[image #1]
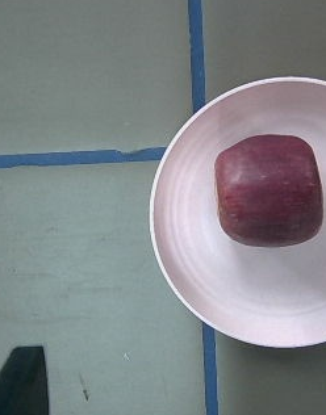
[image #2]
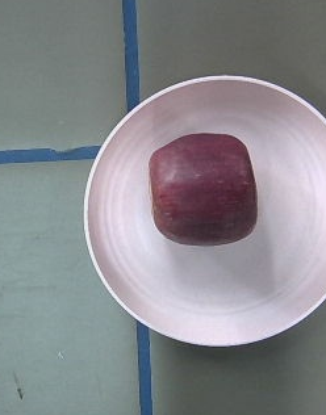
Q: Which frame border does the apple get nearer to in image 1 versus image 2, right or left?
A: right
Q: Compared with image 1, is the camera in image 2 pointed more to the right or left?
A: right
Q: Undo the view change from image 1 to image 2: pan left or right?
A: left
